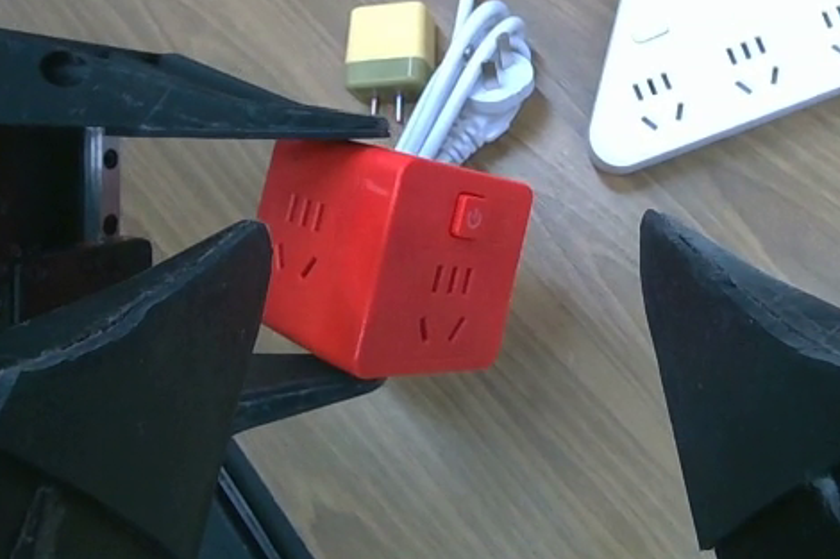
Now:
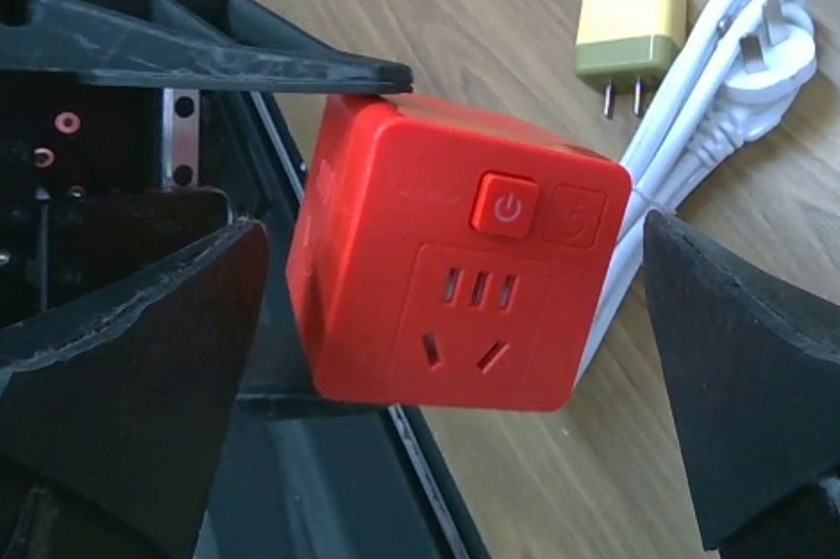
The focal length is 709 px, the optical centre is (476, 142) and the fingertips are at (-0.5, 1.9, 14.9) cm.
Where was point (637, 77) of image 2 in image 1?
[397, 91]
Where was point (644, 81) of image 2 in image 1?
[403, 94]
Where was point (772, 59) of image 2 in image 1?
[504, 79]
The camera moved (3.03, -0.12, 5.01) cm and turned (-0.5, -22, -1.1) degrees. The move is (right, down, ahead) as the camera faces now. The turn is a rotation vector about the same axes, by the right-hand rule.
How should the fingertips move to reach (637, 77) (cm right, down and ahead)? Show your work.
In image 1: (397, 91)
Lens distortion: small
Without the rotation = (397, 91) rotated by (0.5, 22, 1.1) degrees = (676, 84)
Parallax in x = 676 - 637 = 39 px
Pixels from centre = 676 - 476 = 200 px
Depth = (focal length * move right - pixels from centre * move ahead) / parallax = (709 * 3.03 - 200 * 5.01) / 39 = (2148.27 - 1002) / 39 = 1146.27 / 39 = 29.4 cm
Right of the camera = (x - centre x) * depth / focal length = (637 - 476) * 29.4 / 709 = 6.7 cm
Down from the camera = (y - centre y) * depth / focal length = (77 - 142) * 29.4 / 709 = -2.7 cm
Offset = (right, down, depth) - fingertips = (6.7, -2.7, 29.4) - (-0.5, 1.9, 14.9) = (7.2, -4.6, 14.5) cm
Is that point where the fingertips would close? no
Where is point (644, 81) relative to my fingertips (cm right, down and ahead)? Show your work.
In image 1: (403, 94)
Lens distortion: small
Without the rotation = (403, 94) rotated by (0.5, 22, 1.1) degrees = (682, 87)
Parallax in x = 682 - 644 = 38 px
Pixels from centre = 682 - 476 = 206 px
Depth = (focal length * move right - pixels from centre * move ahead) / parallax = (709 * 3.03 - 206 * 5.01) / 38 = (2148.27 - 1032.06) / 38 = 1116.21 / 38 = 29.4 cm
Right of the camera = (x - centre x) * depth / focal length = (644 - 476) * 29.4 / 709 = 7.0 cm
Down from the camera = (y - centre y) * depth / focal length = (81 - 142) * 29.4 / 709 = -2.5 cm
Offset = (right, down, depth) - fingertips = (7.0, -2.5, 29.4) - (-0.5, 1.9, 14.9) = (7.5, -4.4, 14.5) cm
Is that point where the fingertips would close? no
